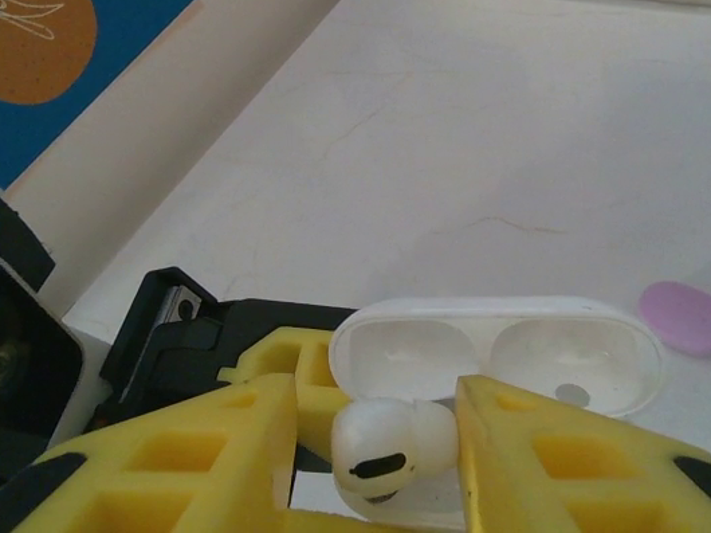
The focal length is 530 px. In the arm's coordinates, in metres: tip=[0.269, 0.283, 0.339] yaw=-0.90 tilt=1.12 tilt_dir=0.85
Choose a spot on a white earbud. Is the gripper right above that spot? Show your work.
White earbud: pixel (396, 439)
Where the gripper would land: (376, 400)
Offset right in the image ≈ 0.006 m
Offset up in the image ≈ -0.009 m
Image right, in the arm's axes = (cos(yaw), sin(yaw)) = (cos(-0.90), sin(-0.90)) = (0.622, -0.783)
Image up, in the arm's axes = (-sin(yaw), cos(yaw)) = (0.783, 0.622)
Move = offset right · image right + offset up · image up = 0.006 · (0.622, -0.783) + (-0.009) · (0.783, 0.622) = (-0.003, -0.010) m
Goal = tip + move = (0.269, 0.283) + (-0.003, -0.010) = (0.266, 0.273) m
Length of the move = √((-0.003)² + (-0.010)²) = 0.010 m
Lined up (within 0.02 m)? 0.010 < 0.02, so yes
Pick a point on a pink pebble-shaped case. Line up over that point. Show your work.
Pink pebble-shaped case: pixel (688, 318)
Where the gripper would land: (376, 400)
Offset right in the image ≈ 0.117 m
Offset up in the image ≈ 0.123 m
Image right, in the arm's axes = (cos(yaw), sin(yaw)) = (cos(-0.90), sin(-0.90)) = (0.622, -0.783)
Image up, in the arm's axes = (-sin(yaw), cos(yaw)) = (0.783, 0.622)
Move = offset right · image right + offset up · image up = 0.117 · (0.622, -0.783) + 0.123 · (0.783, 0.622) = (0.169, -0.015) m
Goal = tip + move = (0.269, 0.283) + (0.169, -0.015) = (0.438, 0.268) m
Length of the move = √(0.169² + (-0.015)²) = 0.170 m
Lined up before the move (within 0.02 m)? 0.170 ≥ 0.02, so no
